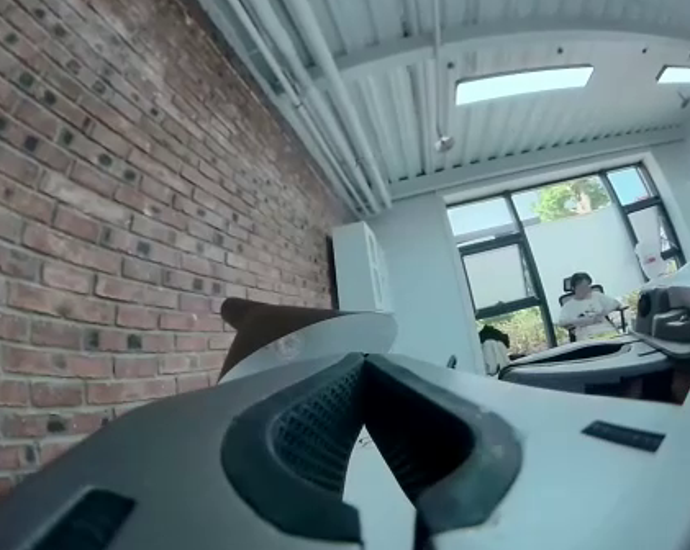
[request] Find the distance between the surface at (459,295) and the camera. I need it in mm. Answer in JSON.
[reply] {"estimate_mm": 2716}
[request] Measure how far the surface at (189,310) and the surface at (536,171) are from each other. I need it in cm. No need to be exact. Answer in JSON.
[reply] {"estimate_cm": 381}
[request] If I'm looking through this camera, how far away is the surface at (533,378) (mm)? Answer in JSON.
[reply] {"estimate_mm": 128}
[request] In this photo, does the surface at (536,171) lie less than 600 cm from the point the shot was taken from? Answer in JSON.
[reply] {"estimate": true}
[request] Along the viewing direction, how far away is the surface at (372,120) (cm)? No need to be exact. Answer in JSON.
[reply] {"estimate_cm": 198}
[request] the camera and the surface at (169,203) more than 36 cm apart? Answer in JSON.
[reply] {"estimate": true}
